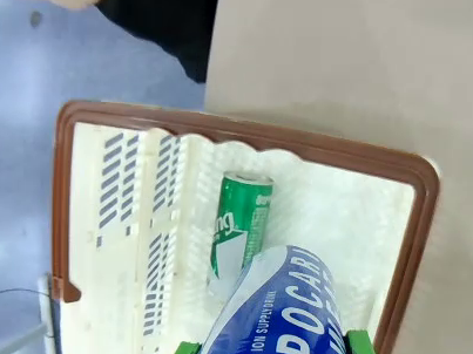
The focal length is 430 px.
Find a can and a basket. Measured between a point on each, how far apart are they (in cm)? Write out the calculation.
Can: at (244, 192), depth: about 40.6 cm
Basket: at (140, 169), depth: about 37.2 cm
Offset across the image: about 9.6 cm
Depth offset = 40.6 - 37.2 = 3.4 cm
Straight-line distance = sqrt(offset across the image^2 + depth offset^2) = sqrt(9.6^2 + 3.4^2) = 10.2 cm
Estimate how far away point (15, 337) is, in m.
1.93
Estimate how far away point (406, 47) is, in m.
0.37
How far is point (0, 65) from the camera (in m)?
1.58
